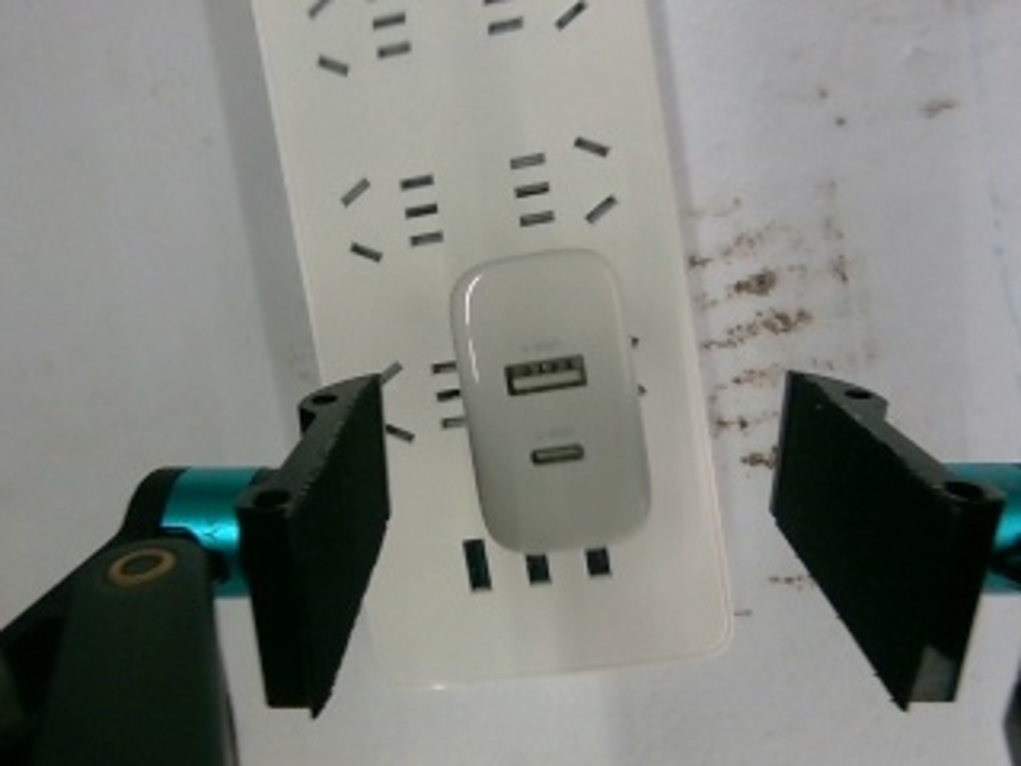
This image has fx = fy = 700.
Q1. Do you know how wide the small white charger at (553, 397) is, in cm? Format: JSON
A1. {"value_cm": 3.6}

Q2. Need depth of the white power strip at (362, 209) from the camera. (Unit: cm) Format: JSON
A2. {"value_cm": 15.8}

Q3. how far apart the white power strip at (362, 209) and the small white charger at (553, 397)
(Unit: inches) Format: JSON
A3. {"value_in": 2.5}

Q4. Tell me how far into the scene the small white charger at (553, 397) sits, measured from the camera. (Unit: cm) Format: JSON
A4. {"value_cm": 14.3}

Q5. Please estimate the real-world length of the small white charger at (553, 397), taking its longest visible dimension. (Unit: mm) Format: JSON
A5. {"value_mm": 62}

